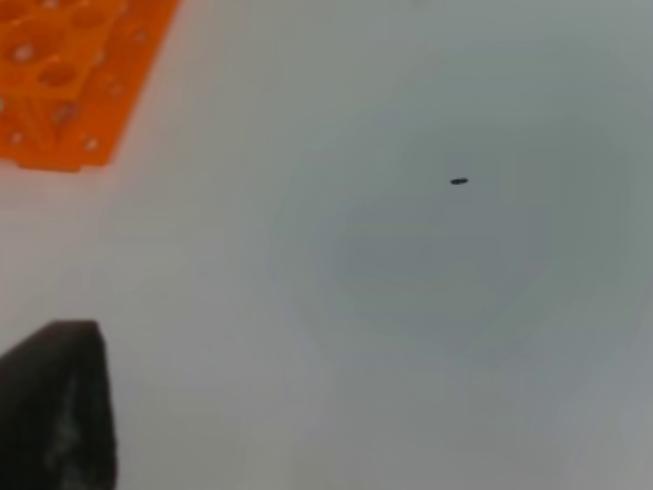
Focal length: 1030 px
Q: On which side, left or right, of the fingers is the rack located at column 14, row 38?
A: left
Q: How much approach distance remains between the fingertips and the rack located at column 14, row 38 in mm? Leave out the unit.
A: 338
